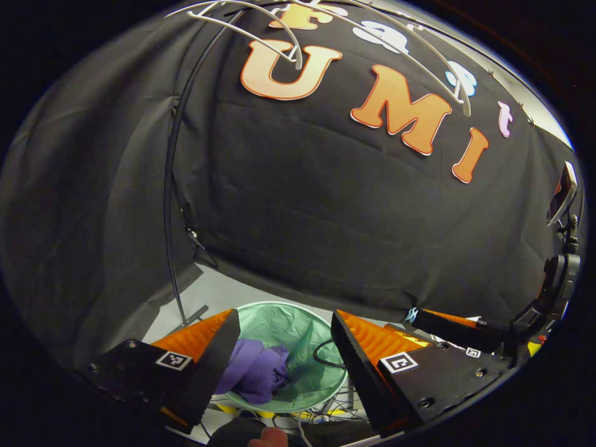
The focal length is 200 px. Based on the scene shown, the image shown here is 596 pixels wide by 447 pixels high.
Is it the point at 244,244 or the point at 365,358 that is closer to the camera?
the point at 365,358

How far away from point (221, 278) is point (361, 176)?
0.92m

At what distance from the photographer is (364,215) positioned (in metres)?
0.74

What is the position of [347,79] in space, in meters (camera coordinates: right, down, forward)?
(0.170, -0.537, 0.473)

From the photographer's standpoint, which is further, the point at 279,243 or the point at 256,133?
the point at 279,243

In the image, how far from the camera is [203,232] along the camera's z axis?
925 mm

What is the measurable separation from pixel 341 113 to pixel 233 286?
3.425ft

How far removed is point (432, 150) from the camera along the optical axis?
22.47 inches

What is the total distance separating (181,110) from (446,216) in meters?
0.97

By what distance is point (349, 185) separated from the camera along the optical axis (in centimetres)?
68.4

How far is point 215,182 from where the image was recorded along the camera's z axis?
75.0 centimetres

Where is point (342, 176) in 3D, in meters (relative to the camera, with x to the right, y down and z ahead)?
(0.157, -0.189, 0.667)

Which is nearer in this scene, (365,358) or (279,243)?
(365,358)

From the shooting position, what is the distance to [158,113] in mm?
452

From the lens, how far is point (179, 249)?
0.85 meters

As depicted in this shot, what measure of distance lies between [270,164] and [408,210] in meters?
0.57

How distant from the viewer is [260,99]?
550mm

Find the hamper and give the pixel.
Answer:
[290, 323]
